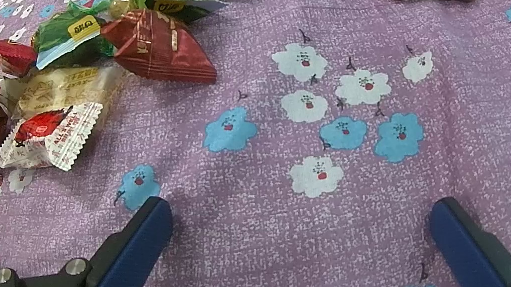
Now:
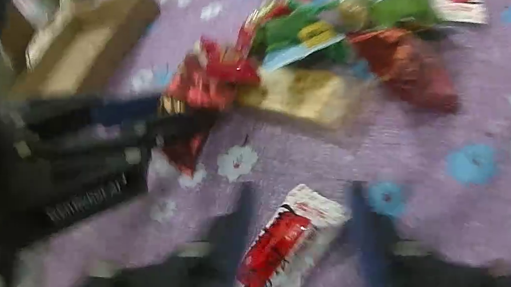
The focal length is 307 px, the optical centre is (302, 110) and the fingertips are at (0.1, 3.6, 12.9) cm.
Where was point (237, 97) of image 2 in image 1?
[16, 102]
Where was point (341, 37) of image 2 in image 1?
[100, 29]
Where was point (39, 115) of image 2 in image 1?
out of view
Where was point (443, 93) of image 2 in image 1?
[192, 64]
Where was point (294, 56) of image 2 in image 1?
[61, 52]
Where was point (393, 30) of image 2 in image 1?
[139, 11]
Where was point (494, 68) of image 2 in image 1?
[260, 31]
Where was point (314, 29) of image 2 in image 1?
[80, 25]
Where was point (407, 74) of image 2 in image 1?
[139, 48]
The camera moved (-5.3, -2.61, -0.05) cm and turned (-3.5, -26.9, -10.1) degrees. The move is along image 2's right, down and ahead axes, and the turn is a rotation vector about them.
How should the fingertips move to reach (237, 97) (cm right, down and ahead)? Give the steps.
In image 1: (16, 102)
Lens distortion: too large to triangulate
Depth ≈ 19.3 cm
Right of the camera = (x − centre x) × depth ÷ focal length = (237 − 302) × 19.3 ÷ 307 = -4.1 cm
Down from the camera = (y − centre y) × depth ÷ focal length = (97 − 110) × 19.3 ÷ 307 = -0.8 cm
Offset = (right, down, depth) − fingertips = (-4.1, -0.8, 19.3) − (0.1, 3.6, 12.9) = (-4.2, -4.4, 6.4) cm
Between the fingers? no
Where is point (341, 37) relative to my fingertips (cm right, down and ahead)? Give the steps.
In image 1: (100, 29)
Lens distortion: too large to triangulate
Depth ≈ 18.1 cm
Right of the camera ≈ 2.3 cm
Down from the camera ≈ -4.5 cm
Offset = (right, down, depth) − fingertips = (2.3, -4.5, 18.1) − (0.1, 3.6, 12.9) = (2.2, -8.1, 5.2) cm
Between the fingers? no
